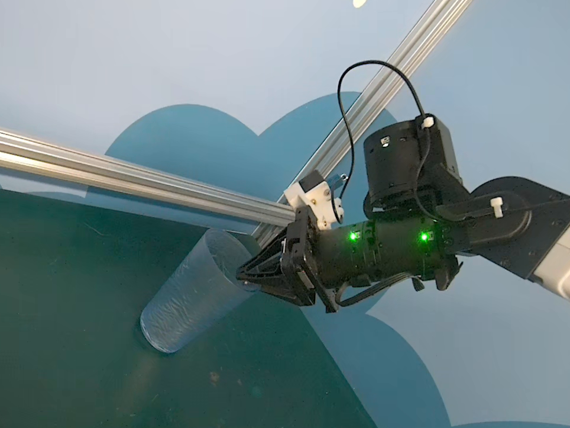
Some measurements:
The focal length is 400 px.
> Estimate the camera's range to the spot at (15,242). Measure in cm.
About 40.5 cm from the camera.
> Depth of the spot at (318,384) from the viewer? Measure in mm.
I'd estimate 621 mm.
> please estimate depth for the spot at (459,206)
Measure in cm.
Somewhere near 34.7 cm.
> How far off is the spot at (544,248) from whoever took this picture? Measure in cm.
31.5 cm or so.
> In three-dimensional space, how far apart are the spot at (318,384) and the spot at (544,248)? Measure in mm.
About 400 mm.
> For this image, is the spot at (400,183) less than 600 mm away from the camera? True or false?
true
